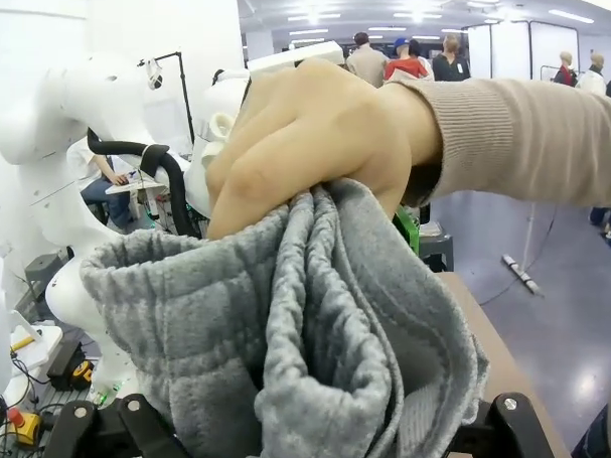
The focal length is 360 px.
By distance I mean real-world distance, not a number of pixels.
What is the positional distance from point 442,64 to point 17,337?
439.1cm

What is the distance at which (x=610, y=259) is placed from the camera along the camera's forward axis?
2162mm

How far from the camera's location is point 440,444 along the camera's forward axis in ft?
0.241

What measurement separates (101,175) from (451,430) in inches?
119.19

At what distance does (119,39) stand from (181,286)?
13.759 feet

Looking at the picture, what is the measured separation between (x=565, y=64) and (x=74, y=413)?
455.3 centimetres

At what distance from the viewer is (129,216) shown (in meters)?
2.772

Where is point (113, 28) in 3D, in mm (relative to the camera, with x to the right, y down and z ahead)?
(-2049, -2161, 3125)

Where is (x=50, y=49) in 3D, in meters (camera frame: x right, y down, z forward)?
(-2.368, -1.690, 2.524)

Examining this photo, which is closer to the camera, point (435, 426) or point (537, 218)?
point (435, 426)

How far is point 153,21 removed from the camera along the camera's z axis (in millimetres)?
3187

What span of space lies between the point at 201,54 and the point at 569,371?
4067 millimetres

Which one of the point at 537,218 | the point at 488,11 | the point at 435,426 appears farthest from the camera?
the point at 488,11

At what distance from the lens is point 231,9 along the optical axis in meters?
3.343

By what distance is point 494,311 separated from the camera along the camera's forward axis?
194.4 centimetres

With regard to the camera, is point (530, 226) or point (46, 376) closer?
point (46, 376)

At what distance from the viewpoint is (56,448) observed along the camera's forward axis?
65mm

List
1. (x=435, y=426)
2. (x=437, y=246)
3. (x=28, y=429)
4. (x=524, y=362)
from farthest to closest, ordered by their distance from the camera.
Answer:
(x=437, y=246) > (x=524, y=362) > (x=28, y=429) > (x=435, y=426)

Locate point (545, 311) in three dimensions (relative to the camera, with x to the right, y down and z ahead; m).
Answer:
(1.457, 0.494, 1.850)

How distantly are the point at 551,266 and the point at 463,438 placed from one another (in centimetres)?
279.0

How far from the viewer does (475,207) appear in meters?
3.287

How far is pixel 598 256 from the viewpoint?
7.360 ft

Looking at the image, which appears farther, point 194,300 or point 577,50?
point 577,50
